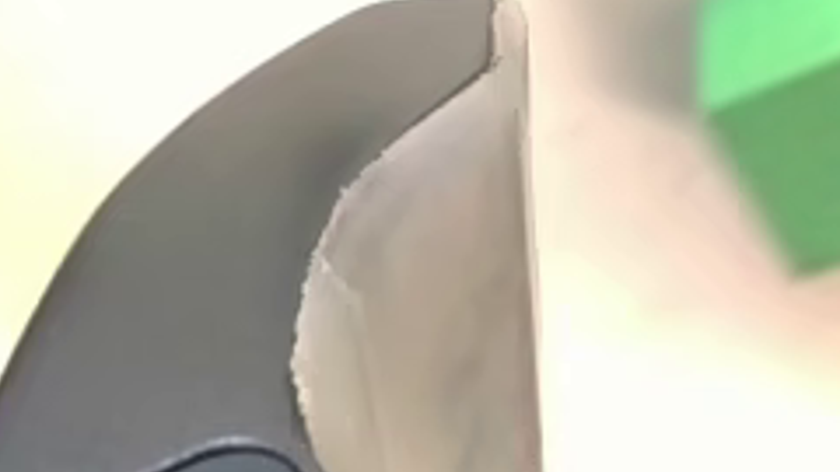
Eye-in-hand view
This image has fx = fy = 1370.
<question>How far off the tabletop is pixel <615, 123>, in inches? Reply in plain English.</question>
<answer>Measured up from the tabletop, pixel <615, 123> is at 0.0 inches.</answer>
